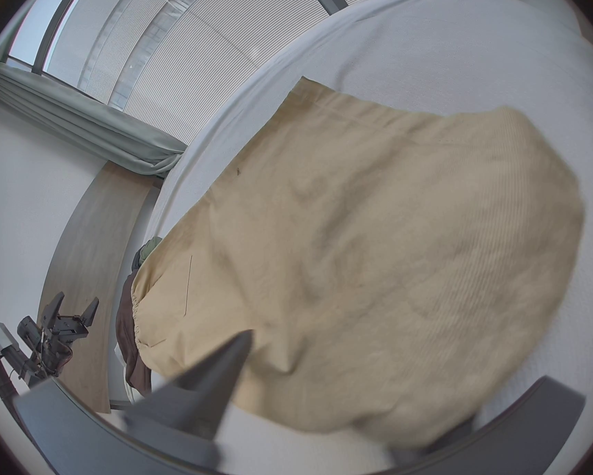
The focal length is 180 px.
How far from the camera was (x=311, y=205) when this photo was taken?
120 mm

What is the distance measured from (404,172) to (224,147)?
354 mm

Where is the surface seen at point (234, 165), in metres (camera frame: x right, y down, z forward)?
(-0.077, -0.090, 0.208)

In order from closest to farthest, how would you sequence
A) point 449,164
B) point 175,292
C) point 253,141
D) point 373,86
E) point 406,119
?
point 449,164, point 406,119, point 373,86, point 253,141, point 175,292

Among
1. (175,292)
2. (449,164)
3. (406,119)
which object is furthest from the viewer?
(175,292)

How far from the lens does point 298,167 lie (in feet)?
0.47

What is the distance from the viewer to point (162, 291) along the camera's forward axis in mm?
255

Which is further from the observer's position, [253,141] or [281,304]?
[253,141]

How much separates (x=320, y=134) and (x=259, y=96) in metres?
0.32

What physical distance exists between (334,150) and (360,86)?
88mm

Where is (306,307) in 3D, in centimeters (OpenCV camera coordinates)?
(0.6, 3.9, 9.5)

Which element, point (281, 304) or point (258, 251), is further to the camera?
point (258, 251)

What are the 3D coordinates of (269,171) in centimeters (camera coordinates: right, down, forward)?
(-2.7, -6.5, 16.9)

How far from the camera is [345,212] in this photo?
98 mm

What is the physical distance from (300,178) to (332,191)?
38mm

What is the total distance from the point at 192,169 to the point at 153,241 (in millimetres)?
245

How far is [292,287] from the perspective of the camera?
0.349ft

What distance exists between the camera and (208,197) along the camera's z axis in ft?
0.75

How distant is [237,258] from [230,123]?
414 millimetres

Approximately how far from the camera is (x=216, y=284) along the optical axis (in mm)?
199

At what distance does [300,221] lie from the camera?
121mm

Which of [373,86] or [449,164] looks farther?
[373,86]

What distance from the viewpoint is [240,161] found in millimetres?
203
